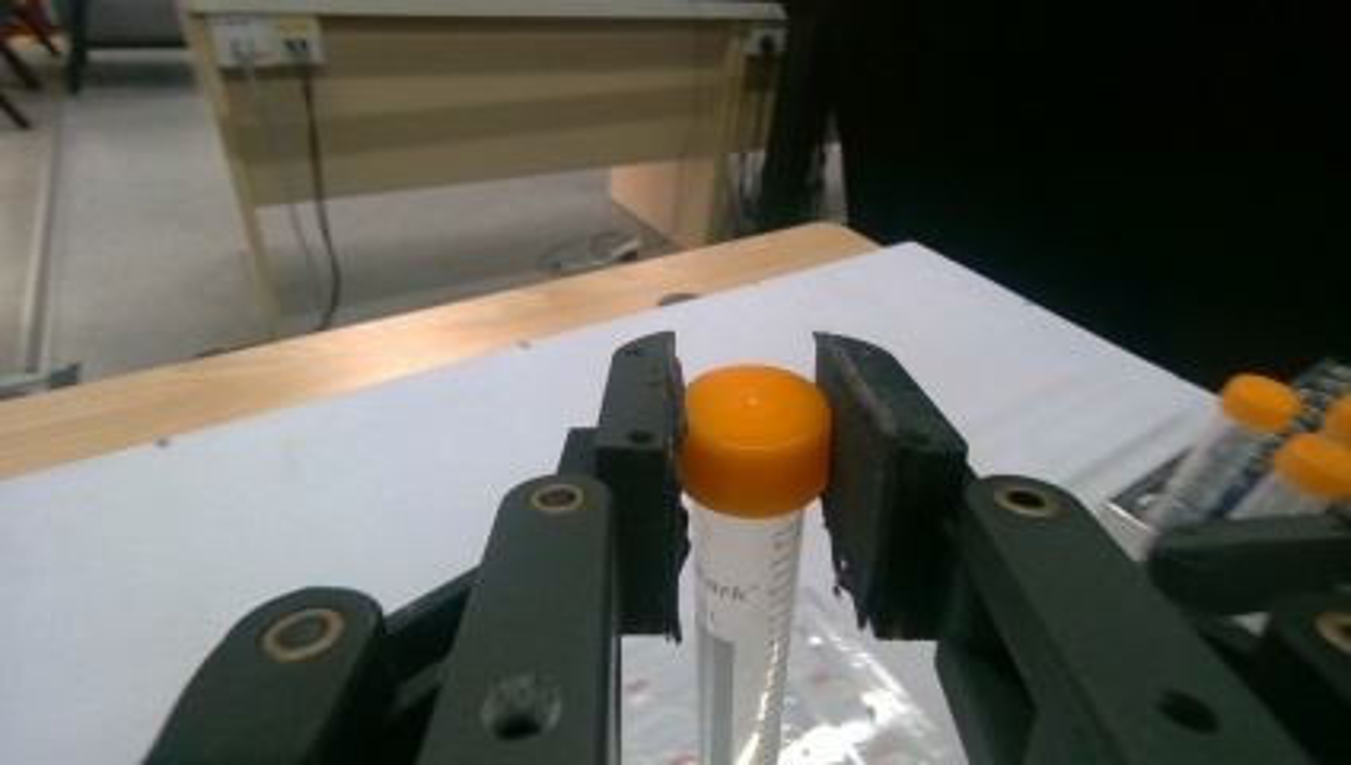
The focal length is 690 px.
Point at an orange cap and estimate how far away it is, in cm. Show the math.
Pixel: (1260, 400)
Edges: (1251, 426), (1267, 378)
Size in the image = √((1267 - 1251)² + (426 - 378)²) = 51 px
Real size ≈ 1.9 cm
Depth = focal length · real size / size in the image = 690 · 1.9 / 51 = 25.7 cm
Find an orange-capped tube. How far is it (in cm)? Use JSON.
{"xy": [744, 610], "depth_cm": 9.7}
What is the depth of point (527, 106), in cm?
154.6
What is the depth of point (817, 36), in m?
1.43
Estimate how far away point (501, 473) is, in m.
0.35
